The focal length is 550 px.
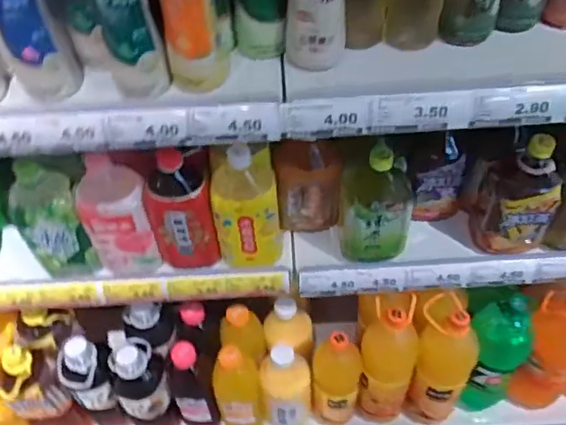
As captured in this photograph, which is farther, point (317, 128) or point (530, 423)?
point (530, 423)

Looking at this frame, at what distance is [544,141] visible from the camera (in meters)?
0.71

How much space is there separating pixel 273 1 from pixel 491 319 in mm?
681

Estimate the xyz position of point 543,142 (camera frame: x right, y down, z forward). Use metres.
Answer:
(0.339, -0.092, 0.715)

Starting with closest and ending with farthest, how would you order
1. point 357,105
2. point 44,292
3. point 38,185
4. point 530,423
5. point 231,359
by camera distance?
point 357,105
point 38,185
point 44,292
point 231,359
point 530,423

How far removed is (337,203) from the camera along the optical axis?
0.83 metres

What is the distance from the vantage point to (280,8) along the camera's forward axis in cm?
59.4

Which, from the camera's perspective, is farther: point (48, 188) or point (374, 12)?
point (48, 188)

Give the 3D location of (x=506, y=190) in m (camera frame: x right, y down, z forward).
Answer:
(0.307, -0.030, 0.754)

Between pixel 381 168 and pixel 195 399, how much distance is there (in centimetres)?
59.3

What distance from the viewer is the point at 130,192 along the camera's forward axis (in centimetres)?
75.2

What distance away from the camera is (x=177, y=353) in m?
0.95

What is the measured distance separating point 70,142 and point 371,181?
394 millimetres

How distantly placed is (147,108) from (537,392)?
942 millimetres

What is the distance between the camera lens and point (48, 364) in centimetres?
99.9

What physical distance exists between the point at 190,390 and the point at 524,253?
64.8 centimetres

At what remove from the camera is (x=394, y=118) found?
0.60 meters

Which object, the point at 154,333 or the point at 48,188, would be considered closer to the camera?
the point at 48,188

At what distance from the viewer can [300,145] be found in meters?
0.80

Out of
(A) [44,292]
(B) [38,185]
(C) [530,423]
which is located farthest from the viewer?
(C) [530,423]

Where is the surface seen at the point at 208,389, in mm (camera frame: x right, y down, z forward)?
(-139, 328, 1020)

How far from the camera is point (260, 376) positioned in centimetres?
101.2

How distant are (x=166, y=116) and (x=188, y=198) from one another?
0.554 ft
